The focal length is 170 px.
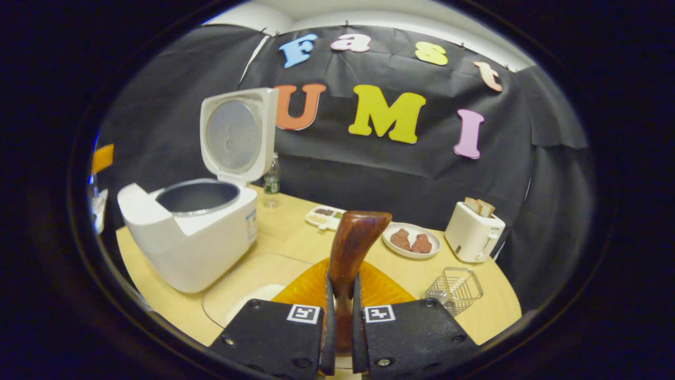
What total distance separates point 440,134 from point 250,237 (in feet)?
2.908

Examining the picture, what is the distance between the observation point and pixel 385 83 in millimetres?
655

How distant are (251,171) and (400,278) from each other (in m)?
0.437

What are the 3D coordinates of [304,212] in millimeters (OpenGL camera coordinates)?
(-133, -84, -634)

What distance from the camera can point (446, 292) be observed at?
18.6 centimetres

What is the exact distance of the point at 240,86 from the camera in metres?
0.628

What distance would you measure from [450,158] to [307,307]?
0.881m

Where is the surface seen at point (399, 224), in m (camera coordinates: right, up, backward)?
(0.226, -0.132, -0.596)

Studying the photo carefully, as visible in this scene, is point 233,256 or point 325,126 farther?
point 325,126

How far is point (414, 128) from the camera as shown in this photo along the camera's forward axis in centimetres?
69.9

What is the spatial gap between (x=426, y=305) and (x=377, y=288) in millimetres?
37

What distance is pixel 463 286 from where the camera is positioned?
27.5cm

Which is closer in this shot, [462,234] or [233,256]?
[233,256]

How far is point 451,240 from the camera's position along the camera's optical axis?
1.589ft

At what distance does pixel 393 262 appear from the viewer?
0.399 meters

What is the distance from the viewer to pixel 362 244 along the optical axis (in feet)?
0.293

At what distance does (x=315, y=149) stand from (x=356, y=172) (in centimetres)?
24.2

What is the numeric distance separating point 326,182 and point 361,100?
0.506m

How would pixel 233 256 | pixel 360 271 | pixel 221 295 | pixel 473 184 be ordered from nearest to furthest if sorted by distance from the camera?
pixel 360 271, pixel 221 295, pixel 233 256, pixel 473 184

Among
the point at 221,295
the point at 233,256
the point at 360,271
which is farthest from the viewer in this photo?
the point at 233,256

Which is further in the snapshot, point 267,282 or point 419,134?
point 419,134

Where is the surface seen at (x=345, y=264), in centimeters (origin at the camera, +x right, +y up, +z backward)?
(0.4, -4.7, -9.2)

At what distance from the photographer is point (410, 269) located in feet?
1.218
